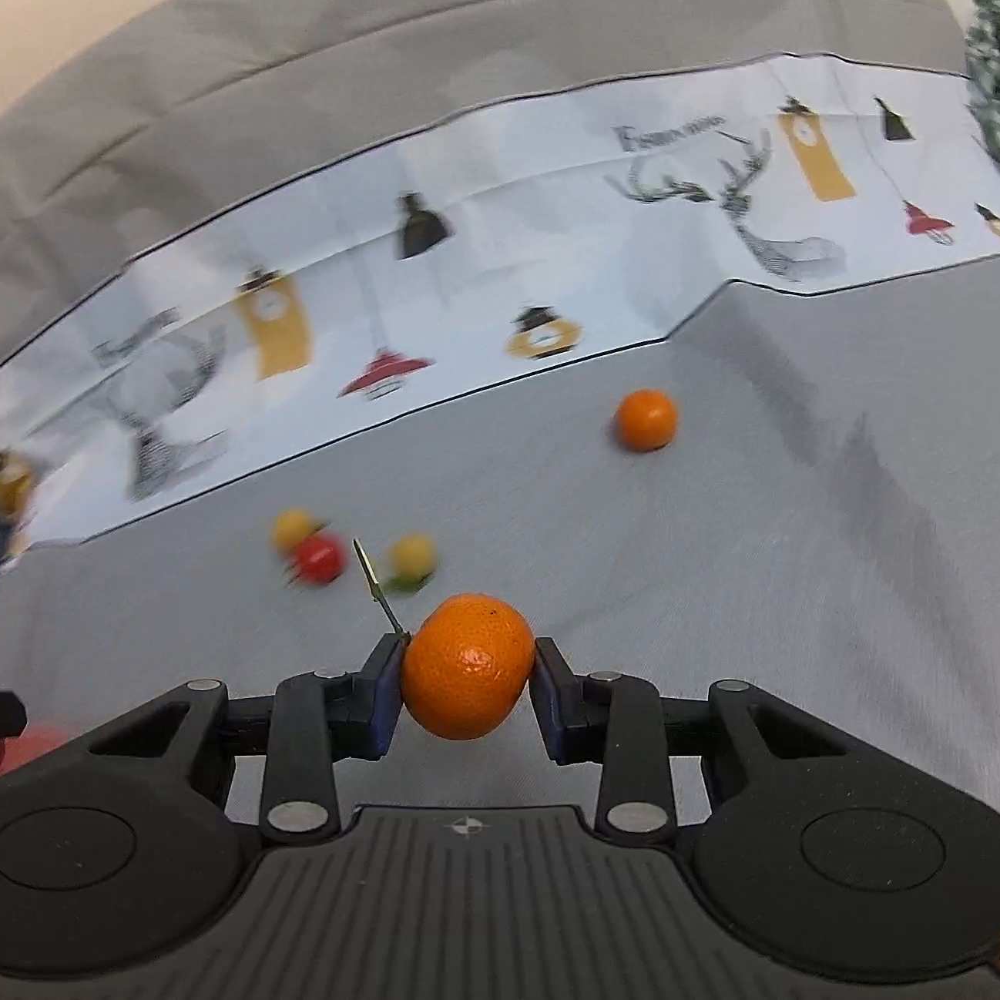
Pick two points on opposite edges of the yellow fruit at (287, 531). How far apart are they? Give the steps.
Actual span ≈ 3.2 cm
Opposite edges: (273, 544), (309, 512)
Apparent span = √((309 - 273)² + (544 - 512)²) = 48 px
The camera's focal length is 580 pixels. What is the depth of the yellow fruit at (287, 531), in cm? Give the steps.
Depth = focal length · actual span / apparent span = 580 · 3.2 / 48 = 38.7 cm
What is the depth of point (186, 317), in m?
0.51
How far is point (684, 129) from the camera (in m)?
0.48
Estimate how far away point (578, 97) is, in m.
0.47
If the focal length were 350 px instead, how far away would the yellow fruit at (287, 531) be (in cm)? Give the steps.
Depth = focal length · actual span / apparent span = 350 · 3.2 / 48 = 23.3 cm
